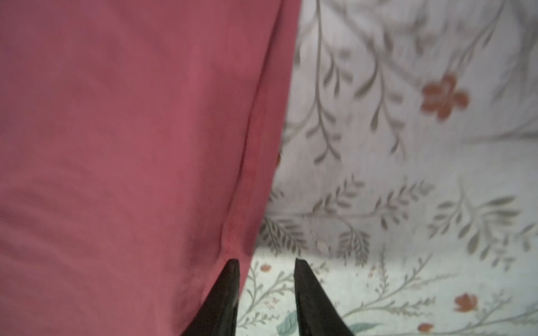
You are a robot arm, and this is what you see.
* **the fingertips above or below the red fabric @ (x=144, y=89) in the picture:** below
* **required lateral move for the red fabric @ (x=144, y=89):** left
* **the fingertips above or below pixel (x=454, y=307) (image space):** above
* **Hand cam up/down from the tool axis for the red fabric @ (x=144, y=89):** up
